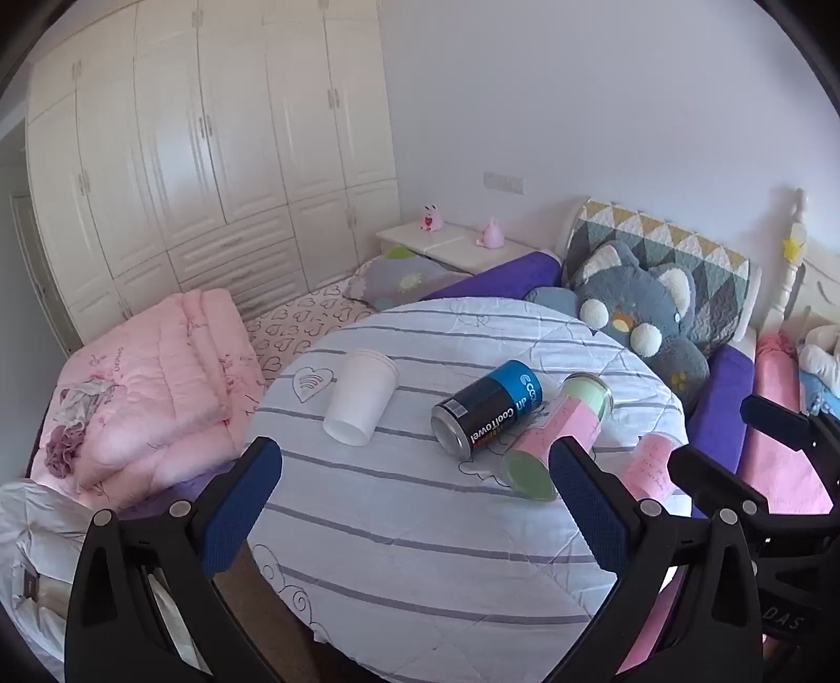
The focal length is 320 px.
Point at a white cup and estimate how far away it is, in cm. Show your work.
Position in the image: (368, 375)
Edges: (345, 443), (377, 352)
Size in the image = √((377 − 345)² + (443 − 352)²) = 96 px
True size ≈ 11.0 cm
Depth = focal length × true size ÷ size in the image = 320 × 11.0 ÷ 96 = 36.7 cm
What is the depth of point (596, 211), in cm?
95.2
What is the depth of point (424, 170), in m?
1.813
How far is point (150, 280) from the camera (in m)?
1.403
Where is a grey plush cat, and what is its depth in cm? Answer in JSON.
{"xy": [646, 309], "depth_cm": 73.1}
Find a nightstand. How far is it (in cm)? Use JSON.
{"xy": [453, 245], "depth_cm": 154.7}
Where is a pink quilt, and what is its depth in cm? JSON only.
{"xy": [182, 366], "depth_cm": 79.9}
